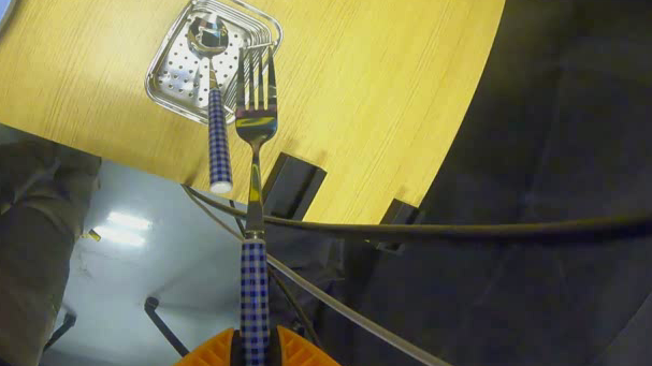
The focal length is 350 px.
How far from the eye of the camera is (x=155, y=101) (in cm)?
29.8

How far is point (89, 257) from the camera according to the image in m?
1.07

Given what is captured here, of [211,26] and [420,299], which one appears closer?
[211,26]

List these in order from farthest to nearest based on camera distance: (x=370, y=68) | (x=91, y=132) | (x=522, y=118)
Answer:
(x=522, y=118)
(x=370, y=68)
(x=91, y=132)

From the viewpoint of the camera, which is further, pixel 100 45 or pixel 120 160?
pixel 120 160

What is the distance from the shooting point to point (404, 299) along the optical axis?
41.78 inches

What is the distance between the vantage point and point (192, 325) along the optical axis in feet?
4.46

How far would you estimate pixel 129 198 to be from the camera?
1.06 metres

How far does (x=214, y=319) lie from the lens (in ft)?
4.54

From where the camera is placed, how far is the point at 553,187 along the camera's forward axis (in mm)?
573

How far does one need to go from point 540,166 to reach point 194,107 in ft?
2.03

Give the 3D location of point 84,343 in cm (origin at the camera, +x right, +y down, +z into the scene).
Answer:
(-108.1, 86.7, 118.0)

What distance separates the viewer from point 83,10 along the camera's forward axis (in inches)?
9.62

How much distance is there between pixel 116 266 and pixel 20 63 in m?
1.14

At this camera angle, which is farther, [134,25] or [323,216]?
[323,216]

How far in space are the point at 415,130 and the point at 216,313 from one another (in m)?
1.32

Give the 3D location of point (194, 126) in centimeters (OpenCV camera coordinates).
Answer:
(-13.3, -6.9, 34.0)

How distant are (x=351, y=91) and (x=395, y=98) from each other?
62mm

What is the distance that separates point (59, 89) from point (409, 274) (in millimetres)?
1064

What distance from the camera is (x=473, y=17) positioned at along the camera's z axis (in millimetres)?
417

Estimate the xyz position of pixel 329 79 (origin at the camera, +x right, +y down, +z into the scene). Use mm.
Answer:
(7, -131, 378)

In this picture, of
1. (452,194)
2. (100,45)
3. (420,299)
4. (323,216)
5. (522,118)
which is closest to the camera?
(100,45)

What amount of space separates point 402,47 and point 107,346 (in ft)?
5.68
